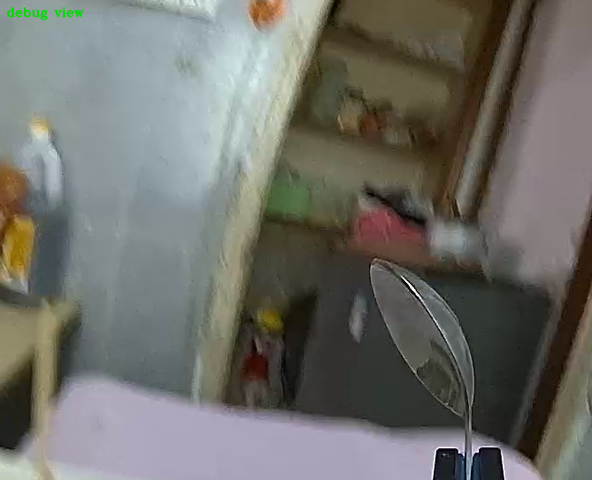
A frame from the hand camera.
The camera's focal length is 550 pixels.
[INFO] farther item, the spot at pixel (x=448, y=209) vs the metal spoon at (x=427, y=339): the spot at pixel (x=448, y=209)
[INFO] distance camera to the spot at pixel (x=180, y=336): 0.84 metres
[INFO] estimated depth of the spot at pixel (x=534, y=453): 1.02 metres
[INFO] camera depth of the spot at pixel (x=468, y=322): 1.29 metres
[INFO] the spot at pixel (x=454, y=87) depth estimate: 2.19 metres
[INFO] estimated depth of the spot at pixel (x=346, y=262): 1.52 metres
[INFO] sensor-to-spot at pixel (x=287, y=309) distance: 1.95 metres
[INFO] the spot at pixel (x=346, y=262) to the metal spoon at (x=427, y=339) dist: 1.40 metres
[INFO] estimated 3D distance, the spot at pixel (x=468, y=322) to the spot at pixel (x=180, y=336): 0.76 metres
